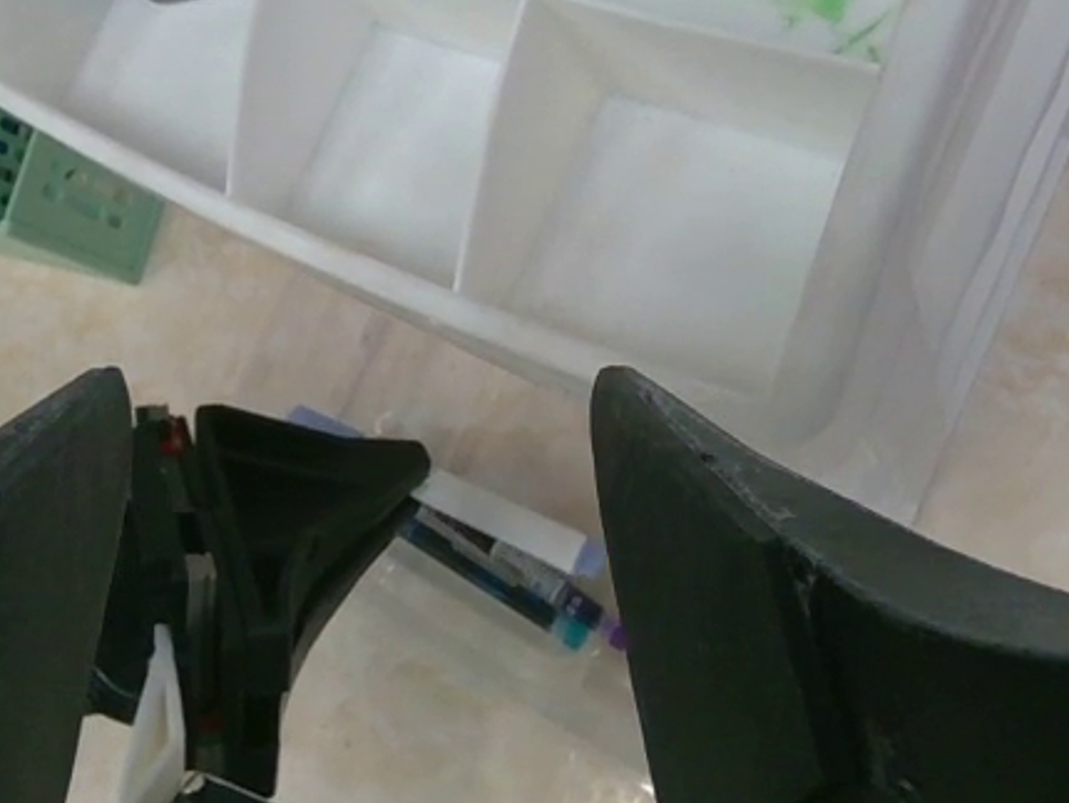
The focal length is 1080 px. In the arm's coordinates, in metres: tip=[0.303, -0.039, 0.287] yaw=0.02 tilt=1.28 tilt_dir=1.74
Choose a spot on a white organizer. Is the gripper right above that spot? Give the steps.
White organizer: at (640, 75)
Where the gripper would land: (724, 555)
Offset right in the picture ≈ 0.031 m (measured in the arm's xy plane; from this camera angle, the point appears left of the landing spot)
Offset up in the picture ≈ 0.069 m
Picture right, in the arm's axes = (cos(yaw), sin(yaw)) = (cos(0.02), sin(0.02)) = (1.000, 0.020)
Picture up, in the arm's axes = (-sin(yaw), cos(yaw)) = (-0.020, 1.000)
Move = offset right · picture right + offset up · picture up = 0.031 · (1.000, 0.020) + 0.069 · (-0.020, 1.000) = (0.030, 0.070) m
Target = tip + move = (0.303, -0.039) + (0.030, 0.070) = (0.333, 0.031) m
Distance to move = √(0.030² + 0.070²) = 0.076 m
Lined up (within 0.02 m)? 0.076 ≥ 0.02, so no
